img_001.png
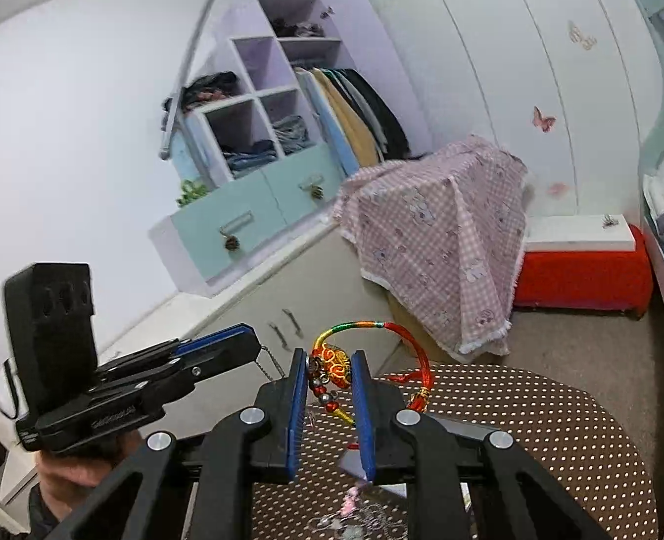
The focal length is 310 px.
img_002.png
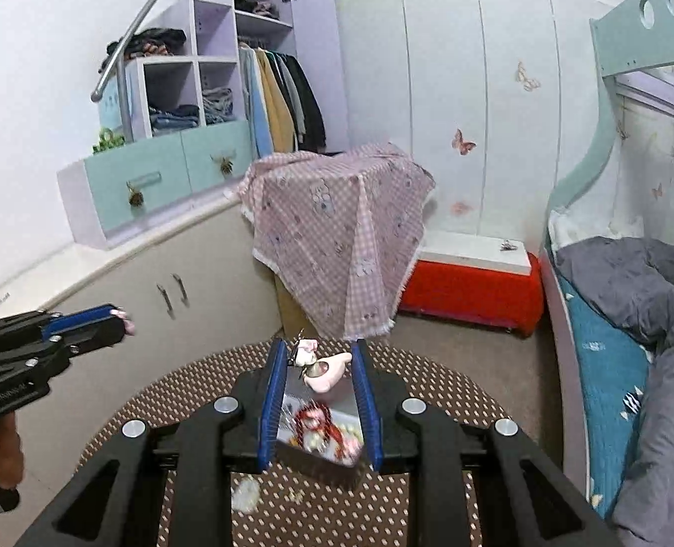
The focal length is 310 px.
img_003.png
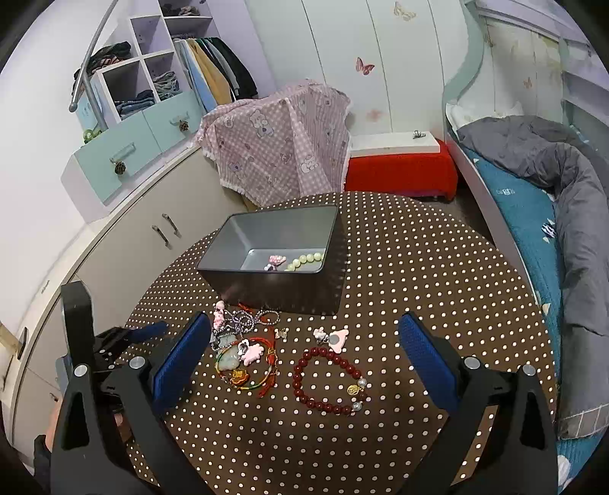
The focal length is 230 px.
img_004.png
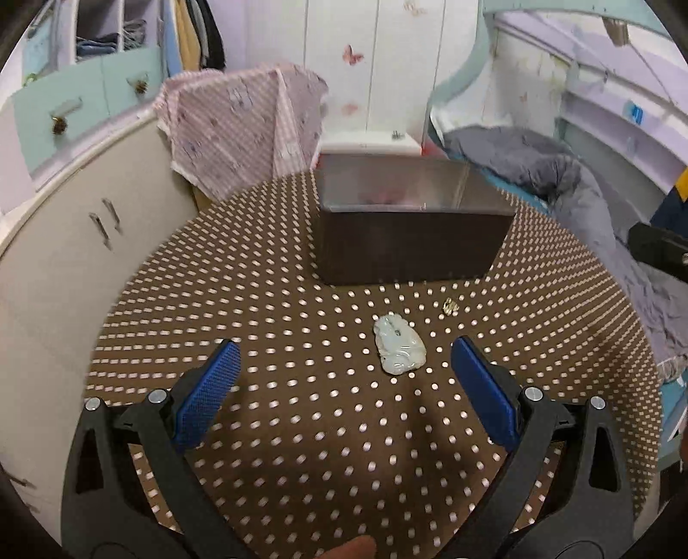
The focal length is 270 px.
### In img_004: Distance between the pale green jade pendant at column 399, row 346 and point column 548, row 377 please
around 11.8 cm

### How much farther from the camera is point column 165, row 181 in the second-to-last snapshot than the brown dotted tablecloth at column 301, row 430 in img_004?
68.1 cm

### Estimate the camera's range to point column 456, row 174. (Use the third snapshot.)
around 114.4 cm

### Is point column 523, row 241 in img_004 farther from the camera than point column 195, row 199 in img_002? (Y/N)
N

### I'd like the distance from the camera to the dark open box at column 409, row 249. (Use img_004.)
around 18.0 cm

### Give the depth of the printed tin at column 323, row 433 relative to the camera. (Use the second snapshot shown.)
around 31.6 cm

